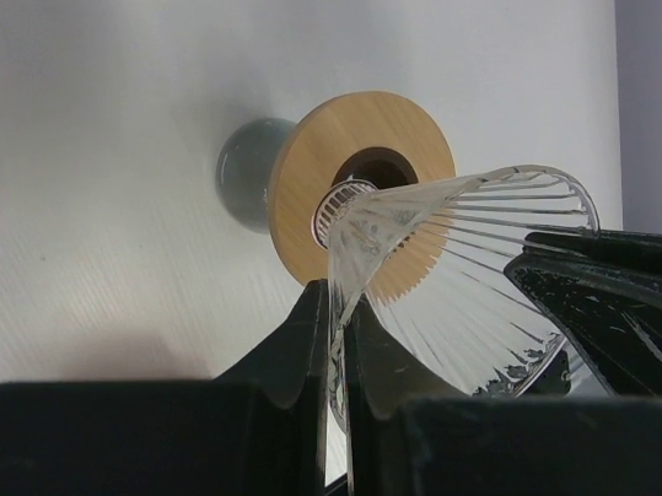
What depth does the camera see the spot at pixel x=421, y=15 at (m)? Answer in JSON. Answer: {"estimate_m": 0.420}
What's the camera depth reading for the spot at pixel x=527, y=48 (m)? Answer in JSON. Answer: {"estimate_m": 0.493}
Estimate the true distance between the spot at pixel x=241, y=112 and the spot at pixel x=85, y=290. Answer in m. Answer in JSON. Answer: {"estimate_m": 0.169}
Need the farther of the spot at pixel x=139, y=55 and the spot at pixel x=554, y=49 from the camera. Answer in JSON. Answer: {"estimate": "spot at pixel x=554, y=49"}
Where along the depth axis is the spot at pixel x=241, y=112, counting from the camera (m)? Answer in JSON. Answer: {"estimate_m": 0.359}
